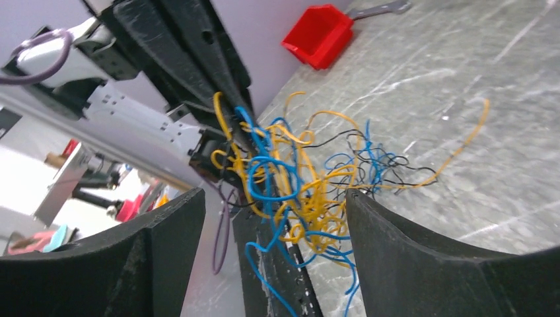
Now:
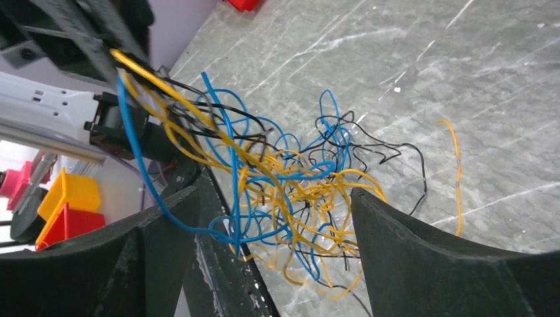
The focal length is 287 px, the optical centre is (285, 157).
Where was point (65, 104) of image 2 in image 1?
[179, 134]
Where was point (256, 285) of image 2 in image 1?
[306, 293]
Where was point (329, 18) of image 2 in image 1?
[389, 68]
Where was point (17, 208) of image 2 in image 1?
hidden
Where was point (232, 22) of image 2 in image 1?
[309, 79]
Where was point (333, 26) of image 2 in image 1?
[392, 73]
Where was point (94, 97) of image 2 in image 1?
[199, 131]
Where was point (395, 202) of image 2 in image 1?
[439, 213]
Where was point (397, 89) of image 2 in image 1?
[445, 117]
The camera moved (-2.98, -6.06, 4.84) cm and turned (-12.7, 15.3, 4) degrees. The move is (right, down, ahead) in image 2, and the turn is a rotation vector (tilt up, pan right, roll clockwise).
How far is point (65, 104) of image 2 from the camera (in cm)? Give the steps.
Match in image 1: (179, 134)
Lens distortion: small
Corrected for the turn = (179, 134) rotated by (12.7, -15.3, -4) degrees = (68, 70)
Parallax in y = 70 − 104 = -34 px
Pixels from centre = 70 − 157 = -87 px
Depth = (focal length × move down − pixels from centre × move ahead) ÷ parallax = (287 × (-6.06) − (-87) × 4.84) ÷ (-34) = (-1739.22 − (-421.08)) ÷ (-34) = -1318.14 ÷ (-34) = 38.8 cm
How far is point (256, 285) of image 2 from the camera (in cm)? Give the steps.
Match in image 1: (306, 293)
Lens distortion: small
Corrected for the turn = (306, 293) rotated by (12.7, -15.3, -4) degrees = (236, 223)
Parallax in y = 223 − 285 = -62 px
Pixels from centre = 223 − 157 = 66 px
Depth = (focal length × move down − pixels from centre × move ahead) ÷ parallax = (287 × (-6.06) − 66 × 4.84) ÷ (-62) = (-1739.22 − 319.44) ÷ (-62) = -2058.66 ÷ (-62) = 33.2 cm
